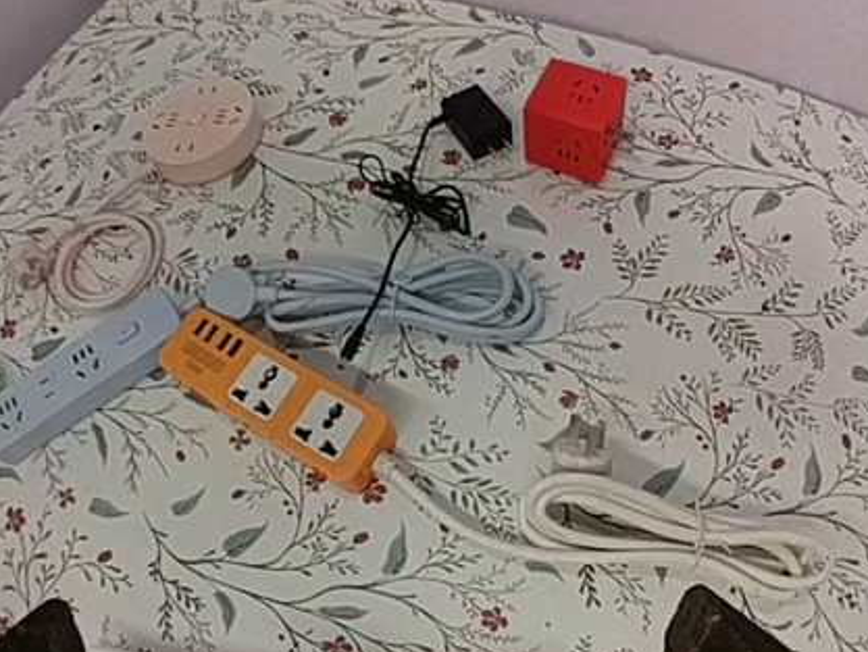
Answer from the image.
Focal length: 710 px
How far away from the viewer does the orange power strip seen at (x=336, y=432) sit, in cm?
40.0 centimetres.
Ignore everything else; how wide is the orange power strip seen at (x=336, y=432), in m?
0.049 metres.
